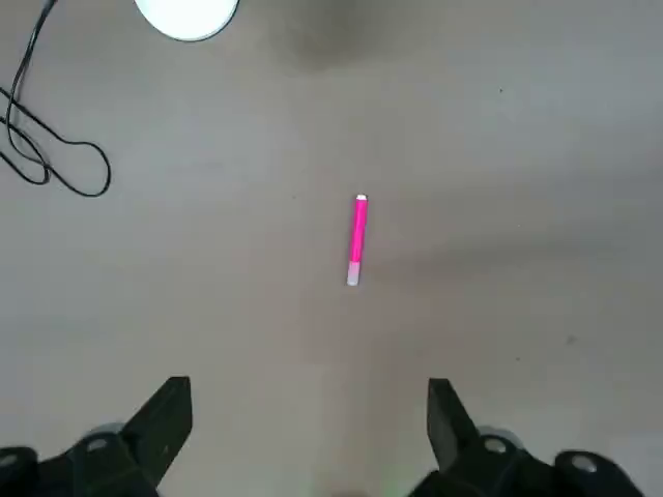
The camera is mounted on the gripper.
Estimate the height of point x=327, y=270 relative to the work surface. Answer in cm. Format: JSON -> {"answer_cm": 0.0}
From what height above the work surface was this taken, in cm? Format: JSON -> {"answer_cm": 58.1}
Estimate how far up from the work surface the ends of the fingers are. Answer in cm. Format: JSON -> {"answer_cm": 43.8}
